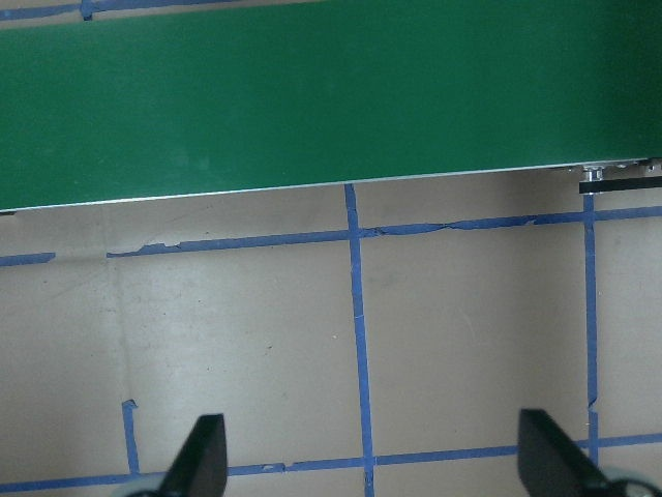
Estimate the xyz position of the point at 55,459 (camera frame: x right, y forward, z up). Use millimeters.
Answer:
(-301, 512, -227)

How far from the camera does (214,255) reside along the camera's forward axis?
49.2cm

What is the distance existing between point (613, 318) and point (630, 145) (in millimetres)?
193

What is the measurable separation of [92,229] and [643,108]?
527mm

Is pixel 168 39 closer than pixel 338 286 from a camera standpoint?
Yes

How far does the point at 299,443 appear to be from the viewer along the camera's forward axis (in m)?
0.512

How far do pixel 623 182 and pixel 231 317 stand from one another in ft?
1.307

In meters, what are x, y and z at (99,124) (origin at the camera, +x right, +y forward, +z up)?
(-0.199, 0.404, 0.104)

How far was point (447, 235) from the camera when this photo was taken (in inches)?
19.39

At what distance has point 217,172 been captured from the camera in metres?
0.405

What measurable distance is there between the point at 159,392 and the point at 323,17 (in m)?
0.402

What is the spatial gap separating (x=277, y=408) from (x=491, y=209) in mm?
306

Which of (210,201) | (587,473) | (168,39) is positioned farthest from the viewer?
(210,201)

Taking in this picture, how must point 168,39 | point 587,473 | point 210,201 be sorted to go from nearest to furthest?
point 587,473 < point 168,39 < point 210,201

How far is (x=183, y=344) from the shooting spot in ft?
1.643

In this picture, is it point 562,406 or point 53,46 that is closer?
point 53,46

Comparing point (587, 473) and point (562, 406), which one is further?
point (562, 406)

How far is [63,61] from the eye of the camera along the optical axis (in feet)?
1.319

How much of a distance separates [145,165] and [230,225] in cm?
11.0

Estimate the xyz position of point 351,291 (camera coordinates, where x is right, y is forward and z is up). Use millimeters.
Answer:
(16, 497, -45)

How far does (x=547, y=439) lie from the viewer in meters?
0.125

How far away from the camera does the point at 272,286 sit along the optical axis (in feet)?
1.627

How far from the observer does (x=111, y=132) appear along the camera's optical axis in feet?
1.327
